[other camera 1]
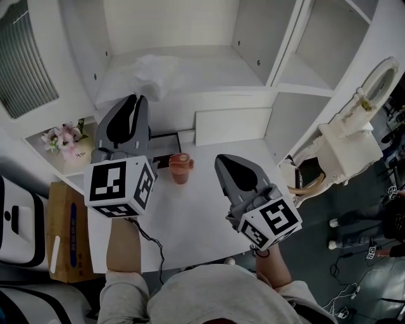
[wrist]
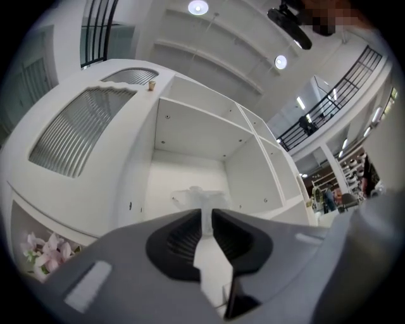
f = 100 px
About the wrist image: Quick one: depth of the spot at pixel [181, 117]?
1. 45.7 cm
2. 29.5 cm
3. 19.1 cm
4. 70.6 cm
2. 29.5 cm
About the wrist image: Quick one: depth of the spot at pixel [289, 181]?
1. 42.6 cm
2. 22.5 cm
1. 42.6 cm
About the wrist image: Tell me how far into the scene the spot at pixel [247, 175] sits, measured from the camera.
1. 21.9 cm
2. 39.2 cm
2. 39.2 cm
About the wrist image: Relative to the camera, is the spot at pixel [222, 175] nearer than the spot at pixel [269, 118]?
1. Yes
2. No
1. Yes
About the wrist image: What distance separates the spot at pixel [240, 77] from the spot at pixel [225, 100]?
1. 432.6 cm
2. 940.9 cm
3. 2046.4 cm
1. 432.6 cm
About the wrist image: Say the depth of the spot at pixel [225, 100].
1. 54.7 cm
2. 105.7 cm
1. 54.7 cm
